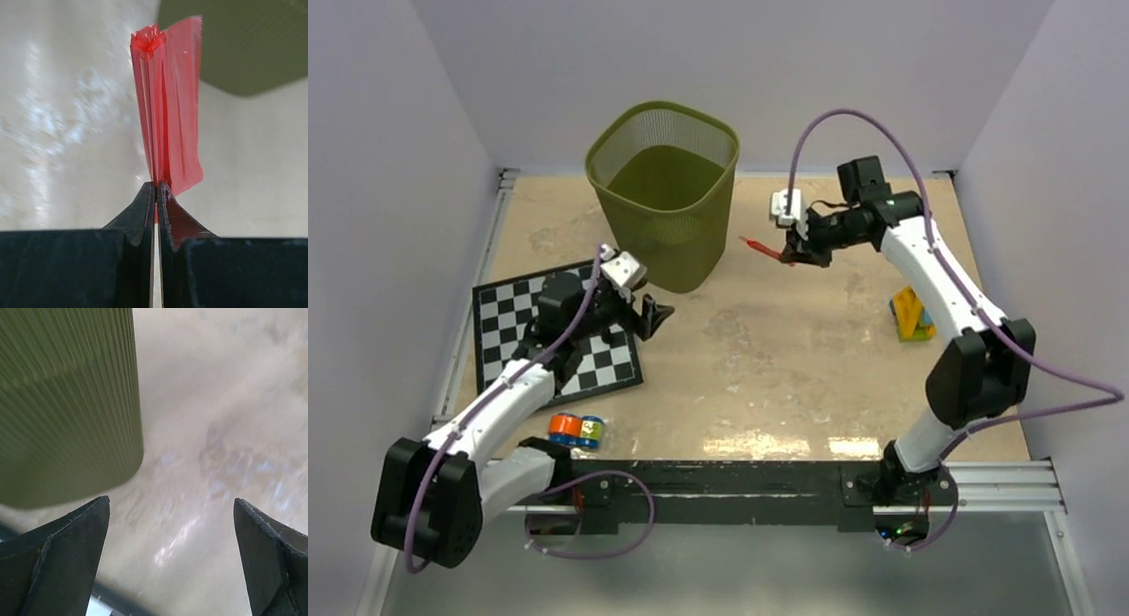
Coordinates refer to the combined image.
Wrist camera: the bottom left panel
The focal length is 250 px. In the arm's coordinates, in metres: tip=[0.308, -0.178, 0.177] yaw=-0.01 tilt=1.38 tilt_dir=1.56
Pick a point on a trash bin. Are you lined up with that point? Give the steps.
Trash bin: at (52, 398)
Where the gripper would land if it went straight down: (175, 556)
Offset right in the image ≈ -0.076 m
Offset up in the image ≈ 0.062 m
Image right, in the arm's axes = (cos(yaw), sin(yaw)) = (cos(-0.01), sin(-0.01)) = (1.000, -0.010)
Image up, in the arm's axes = (-sin(yaw), cos(yaw)) = (0.010, 1.000)
Move = offset right · image right + offset up · image up = -0.076 · (1.000, -0.010) + 0.062 · (0.010, 1.000) = (-0.075, 0.063) m
New position = tip + move = (0.308, -0.178) + (-0.075, 0.063) = (0.233, -0.115) m
Length of the move = √((-0.075)² + 0.063²) = 0.098 m
Lined up (within 0.02 m)? 0.098 ≥ 0.02, so no
